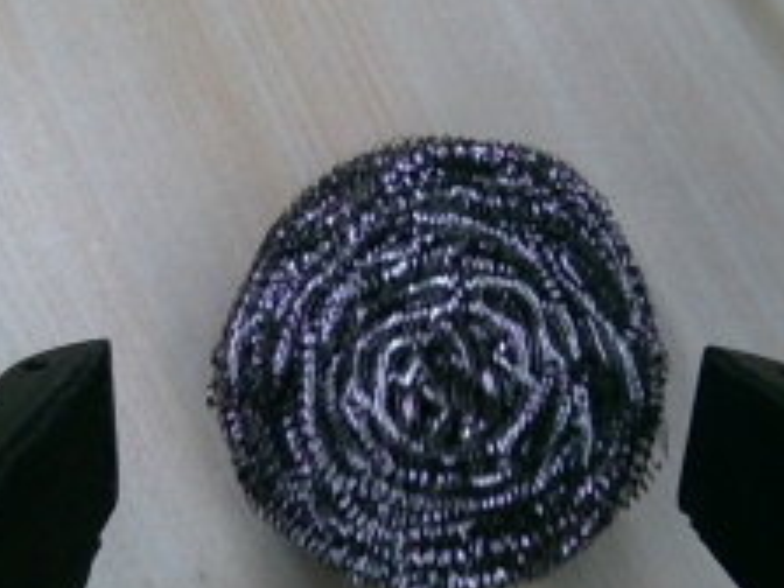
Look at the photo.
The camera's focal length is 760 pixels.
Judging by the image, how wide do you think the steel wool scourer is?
Around 2.3 in across.
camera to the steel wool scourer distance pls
That's 3.6 in.
